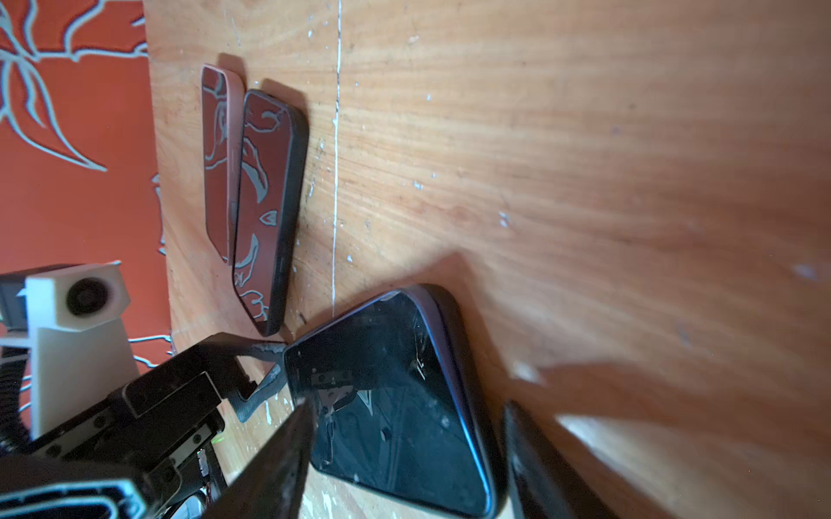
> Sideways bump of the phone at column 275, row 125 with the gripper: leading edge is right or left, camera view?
left
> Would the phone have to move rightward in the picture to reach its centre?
yes
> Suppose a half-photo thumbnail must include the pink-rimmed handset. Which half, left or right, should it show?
left
